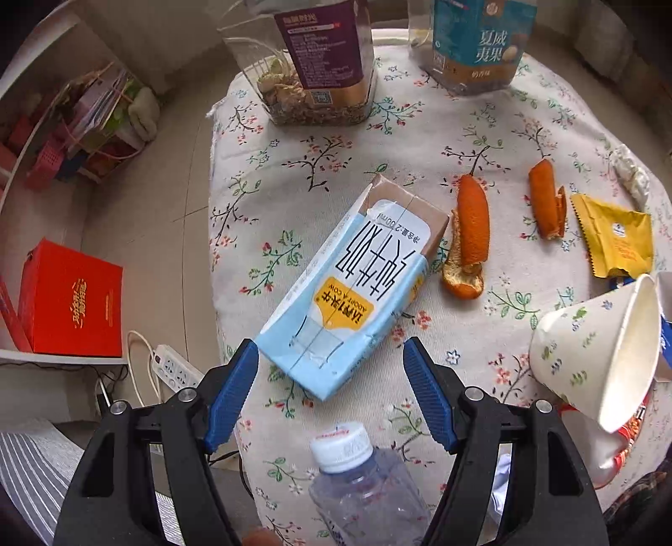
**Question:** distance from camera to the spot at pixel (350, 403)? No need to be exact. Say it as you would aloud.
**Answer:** one hundred forty-seven millimetres

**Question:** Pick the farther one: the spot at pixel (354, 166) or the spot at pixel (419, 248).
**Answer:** the spot at pixel (354, 166)

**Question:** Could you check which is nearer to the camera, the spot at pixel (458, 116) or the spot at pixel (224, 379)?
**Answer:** the spot at pixel (224, 379)

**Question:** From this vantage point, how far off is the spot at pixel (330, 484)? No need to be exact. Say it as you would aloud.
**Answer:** one hundred three millimetres

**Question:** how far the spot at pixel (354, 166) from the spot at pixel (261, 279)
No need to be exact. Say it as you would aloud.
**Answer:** one hundred five millimetres

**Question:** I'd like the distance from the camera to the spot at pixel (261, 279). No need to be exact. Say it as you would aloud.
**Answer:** one hundred seventy-three millimetres

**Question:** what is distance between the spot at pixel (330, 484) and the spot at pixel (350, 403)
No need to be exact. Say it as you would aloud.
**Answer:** fifty-four millimetres

